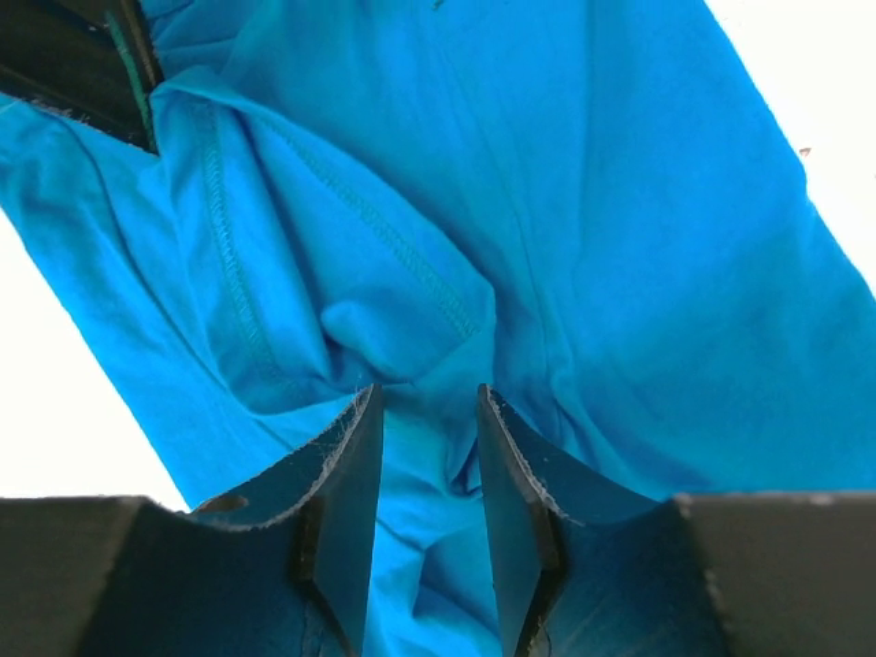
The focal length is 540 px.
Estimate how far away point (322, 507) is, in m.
0.07
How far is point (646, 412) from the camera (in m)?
0.17
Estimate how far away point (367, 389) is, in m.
0.15
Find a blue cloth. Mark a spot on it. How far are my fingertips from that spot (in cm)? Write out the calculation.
Where the fingertips would meet: pixel (428, 404), depth ~ 14.9 cm
Blue cloth: pixel (542, 201), depth ~ 17.0 cm
Ahead = object depth - fingertip depth = 17.0 - 14.9 = 2.1 cm
Right of the fingertips ~ 3.6 cm
Down from the fingertips ~ -6.1 cm
Distance = sqrt(ahead**2 + right**2 + down**2) = sqrt(2.1**2 + 3.6**2 + (-6.1)**2) = 7.4 cm
